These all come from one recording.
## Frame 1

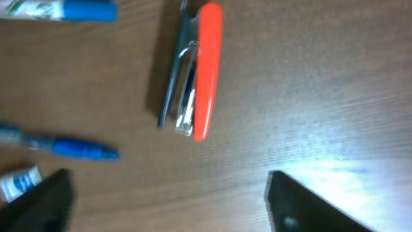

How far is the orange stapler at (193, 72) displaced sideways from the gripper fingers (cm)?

1.6 centimeters right.

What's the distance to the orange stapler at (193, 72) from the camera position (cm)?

~20.3 centimeters.

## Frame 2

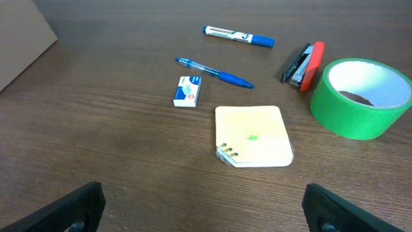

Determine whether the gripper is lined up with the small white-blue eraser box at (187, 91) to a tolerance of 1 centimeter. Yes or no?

No.

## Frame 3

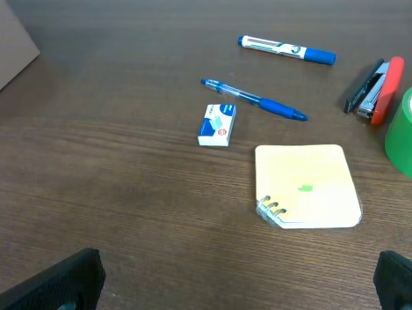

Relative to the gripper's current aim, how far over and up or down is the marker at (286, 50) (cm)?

6.1 centimeters right / 4.3 centimeters up.

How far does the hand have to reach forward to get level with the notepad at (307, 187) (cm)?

~13.6 centimeters.

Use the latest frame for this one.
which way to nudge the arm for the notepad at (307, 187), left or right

Right.

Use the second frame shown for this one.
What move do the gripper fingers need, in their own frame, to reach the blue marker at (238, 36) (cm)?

6.1 centimeters right / 4.4 centimeters up / 33.9 centimeters forward.

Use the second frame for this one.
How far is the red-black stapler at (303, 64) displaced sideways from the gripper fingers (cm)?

14.4 centimeters right.

